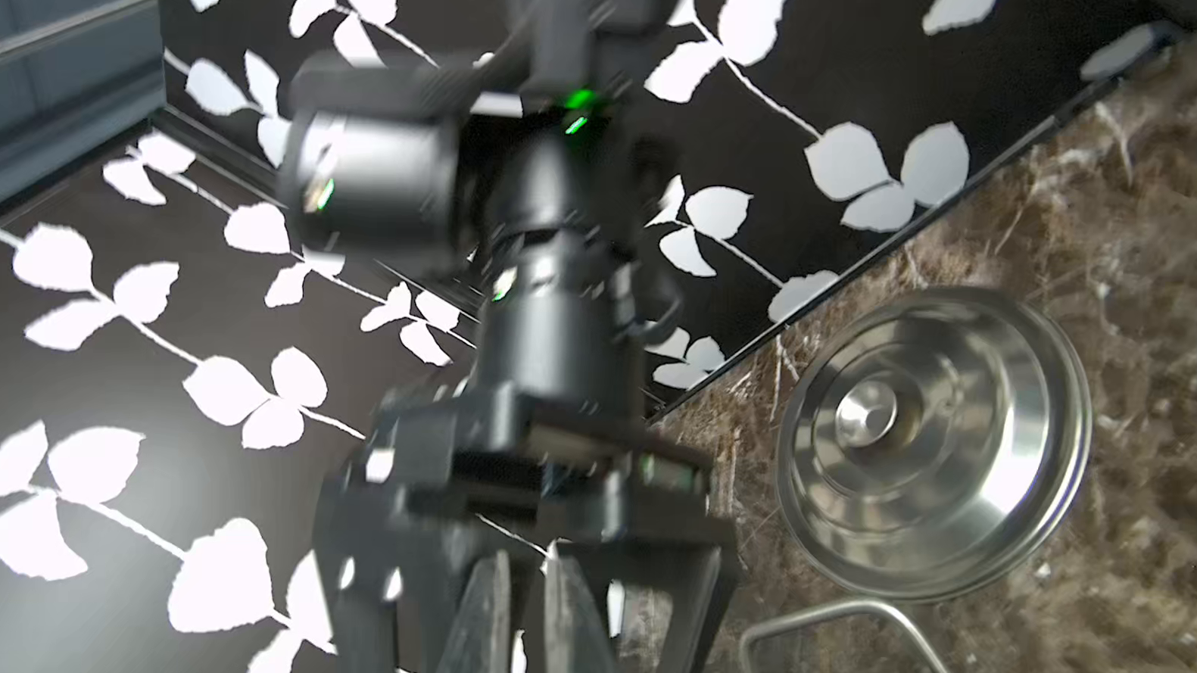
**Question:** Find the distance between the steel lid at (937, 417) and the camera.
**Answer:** approximately 15.7 inches

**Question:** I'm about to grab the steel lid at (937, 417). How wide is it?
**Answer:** approximately 9.9 inches

